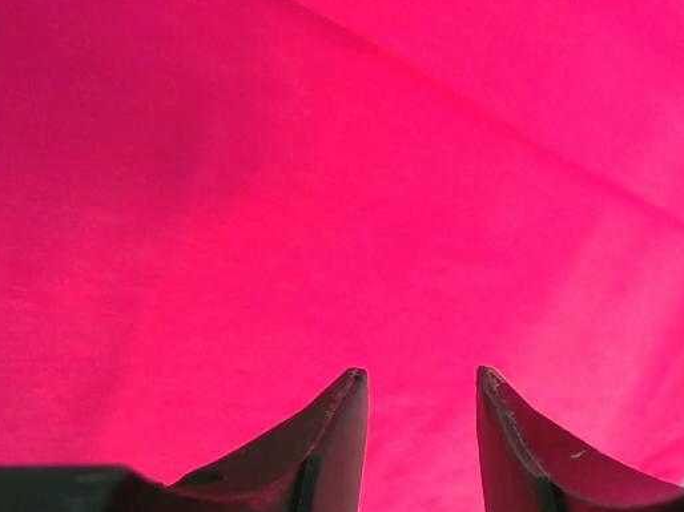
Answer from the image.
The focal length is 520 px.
Tell me the sideways offset of the red cloth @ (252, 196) relative to the end effector.
Answer:
Left by 0.063 meters
Tell me the along-axis distance from the gripper's tips to the red cloth.
Answer:
0.075 meters
